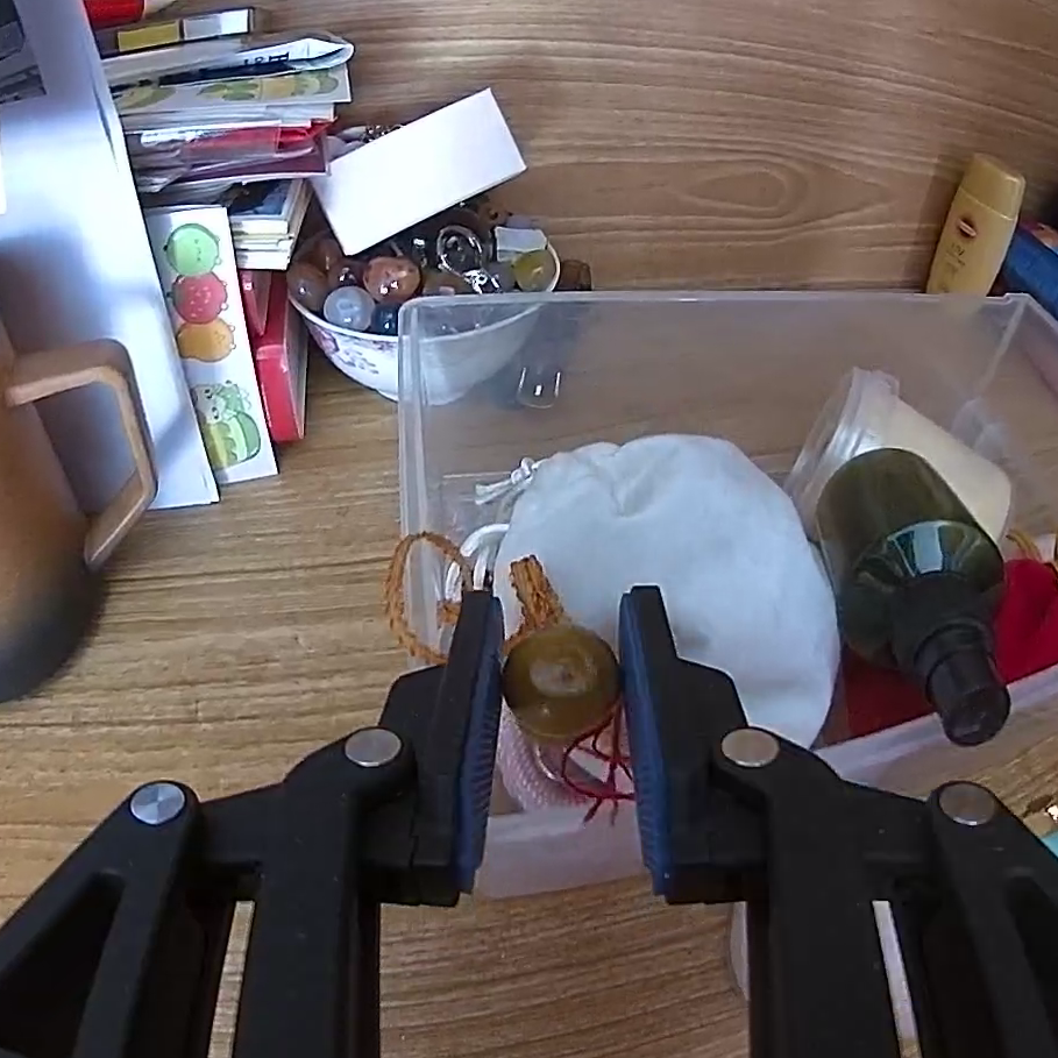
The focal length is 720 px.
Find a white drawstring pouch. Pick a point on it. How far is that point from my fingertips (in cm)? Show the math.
Where the fingertips would meet: at (565, 619), depth ≈ 13.1 cm
White drawstring pouch: at (680, 516), depth ≈ 14.3 cm
Ahead = object depth - fingertip depth = 14.3 - 13.1 = 1.2 cm
Right of the fingertips ≈ 2.3 cm
Down from the fingertips ≈ -1.8 cm
Total distance = sqrt(ahead^2 + right^2 + down^2) = sqrt(1.2^2 + 2.3^2 + (-1.8)^2) = 3.2 cm
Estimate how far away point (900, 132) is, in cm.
35.1
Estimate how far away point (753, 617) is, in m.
0.137
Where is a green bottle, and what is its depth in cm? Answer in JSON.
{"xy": [918, 574], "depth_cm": 13.6}
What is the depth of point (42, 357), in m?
0.154
